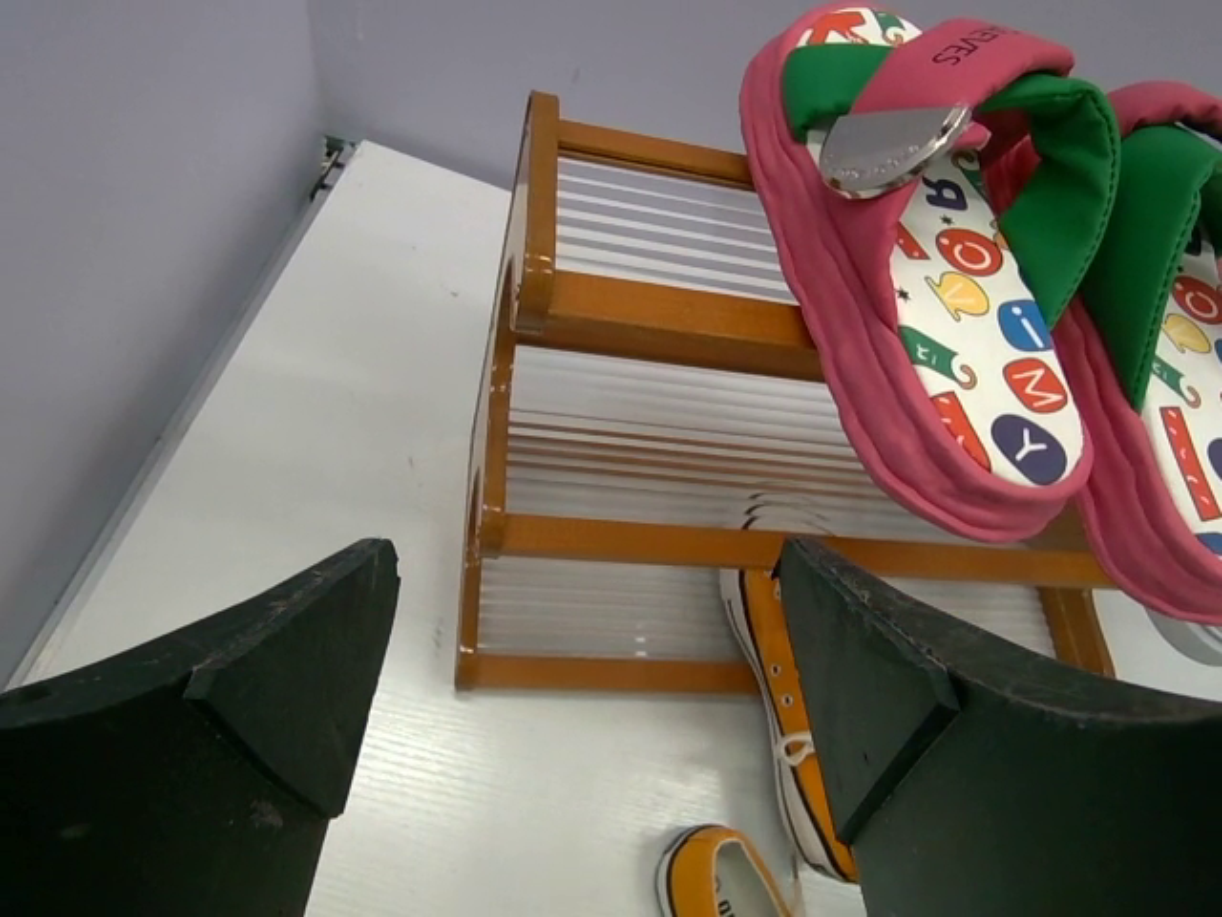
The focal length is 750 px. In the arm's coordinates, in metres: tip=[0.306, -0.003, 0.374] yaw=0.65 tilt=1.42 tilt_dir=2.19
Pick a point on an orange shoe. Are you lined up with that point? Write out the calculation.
Orange shoe: pixel (715, 874)
Going straight down, the gripper lands at: (462, 787)
Offset right in the image ~ 0.138 m
Offset up in the image ~ -0.048 m
Image right, in the arm's axes = (cos(yaw), sin(yaw)) = (cos(0.65), sin(0.65)) = (0.796, 0.605)
Image up, in the arm's axes = (-sin(yaw), cos(yaw)) = (-0.605, 0.796)
Move = offset right * image right + offset up * image up = 0.138 * (0.796, 0.605) + (-0.048) * (-0.605, 0.796) = (0.139, 0.045) m
New position = tip + move = (0.306, -0.003) + (0.139, 0.045) = (0.445, 0.042) m
Distance to move = sqrt(0.139**2 + 0.045**2) = 0.146 m
Lined up (within 0.02 m)? 0.146 >= 0.02, so no
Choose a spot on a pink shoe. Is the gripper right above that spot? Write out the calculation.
Pink shoe: pixel (927, 323)
Going straight down, the gripper lands at: (462, 787)
Offset right in the image ~ 0.124 m
Offset up in the image ~ 0.110 m
Image right, in the arm's axes = (cos(yaw), sin(yaw)) = (cos(0.65), sin(0.65)) = (0.796, 0.605)
Image up, in the arm's axes = (-sin(yaw), cos(yaw)) = (-0.605, 0.796)
Move = offset right * image right + offset up * image up = 0.124 * (0.796, 0.605) + 0.110 * (-0.605, 0.796) = (0.032, 0.163) m
New position = tip + move = (0.306, -0.003) + (0.032, 0.163) = (0.338, 0.160) m
Distance to move = sqrt(0.032**2 + 0.163**2) = 0.166 m
Lined up (within 0.02 m)? 0.166 >= 0.02, so no
